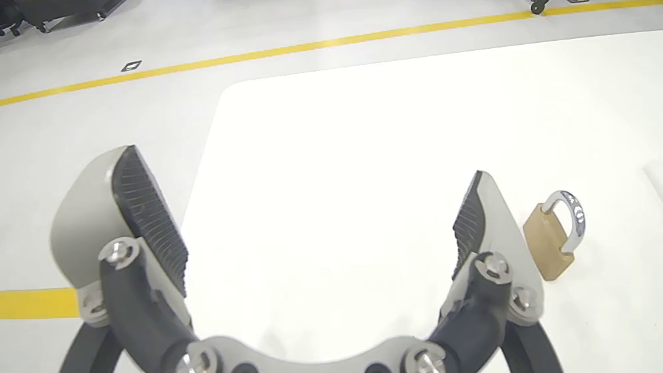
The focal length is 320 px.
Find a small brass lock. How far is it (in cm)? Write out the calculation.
Location: (552, 250)
Edges: (533, 212), (573, 252)
Size in pixels = √((573 - 533)² + (252 - 212)²) = 57 px
Physical size ≈ 3.8 cm
Distance from the camera = focal length · physical size / size in pixels = 320 · 3.8 / 57 = 21.3 cm
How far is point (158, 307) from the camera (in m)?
0.07
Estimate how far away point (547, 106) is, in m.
0.34
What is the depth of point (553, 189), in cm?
27.2
